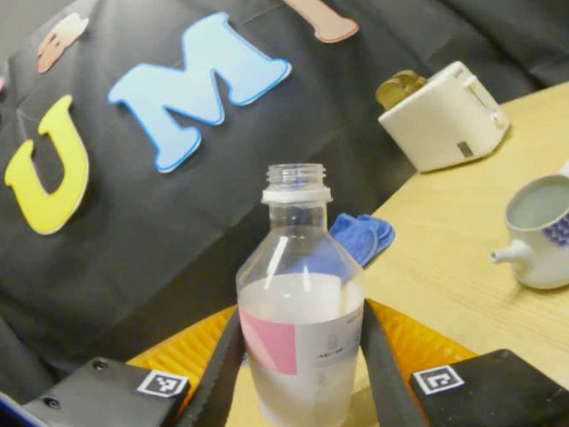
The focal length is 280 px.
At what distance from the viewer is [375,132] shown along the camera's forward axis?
589 mm

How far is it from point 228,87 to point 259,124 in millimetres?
123

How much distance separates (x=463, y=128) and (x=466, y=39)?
0.42m

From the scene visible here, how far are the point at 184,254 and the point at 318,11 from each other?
30.40 inches

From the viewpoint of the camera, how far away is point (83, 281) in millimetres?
537

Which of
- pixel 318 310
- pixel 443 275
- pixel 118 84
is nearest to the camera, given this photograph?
pixel 318 310

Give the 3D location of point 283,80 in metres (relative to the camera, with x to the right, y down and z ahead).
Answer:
(-0.005, -0.336, 0.552)

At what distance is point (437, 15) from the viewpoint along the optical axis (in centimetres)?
47.6

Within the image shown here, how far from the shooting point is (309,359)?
0.10 m

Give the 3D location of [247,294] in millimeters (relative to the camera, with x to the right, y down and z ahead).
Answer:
(-16, 41, 117)

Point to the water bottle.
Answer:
(300, 321)

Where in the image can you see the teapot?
(552, 225)

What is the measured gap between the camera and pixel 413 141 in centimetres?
50.3

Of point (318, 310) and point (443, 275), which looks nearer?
point (318, 310)

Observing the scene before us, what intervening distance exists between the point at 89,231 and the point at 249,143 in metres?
0.45

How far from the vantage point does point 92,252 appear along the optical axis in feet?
1.76

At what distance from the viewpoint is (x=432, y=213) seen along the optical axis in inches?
15.36

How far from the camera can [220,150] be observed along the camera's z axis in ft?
1.80
